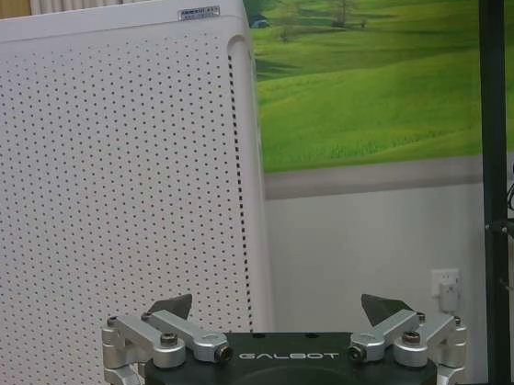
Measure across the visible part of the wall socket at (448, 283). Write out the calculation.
Actual size ≈ 8.0 cm
Opposite edges: (431, 283), (459, 283)
Size in pixels = 459 - 431 = 28 px
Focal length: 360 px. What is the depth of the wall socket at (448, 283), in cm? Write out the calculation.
Depth = focal length * actual size / size in pixels = 360 * 8.0 / 28 = 102.9 cm
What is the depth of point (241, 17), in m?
0.608
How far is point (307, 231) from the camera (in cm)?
113.6
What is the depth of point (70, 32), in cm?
61.6
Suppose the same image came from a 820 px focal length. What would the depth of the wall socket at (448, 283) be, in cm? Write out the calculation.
Depth = focal length * actual size / size in pixels = 820 * 8.0 / 28 = 234.3 cm
